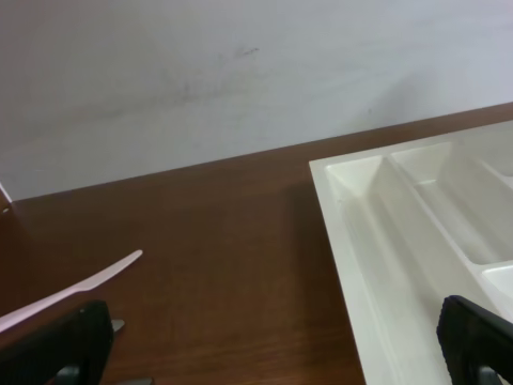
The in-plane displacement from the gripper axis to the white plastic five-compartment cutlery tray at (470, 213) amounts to 20.3 centimeters right and 10.7 centimeters down.
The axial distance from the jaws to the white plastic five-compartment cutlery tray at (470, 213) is 24.7 centimeters.
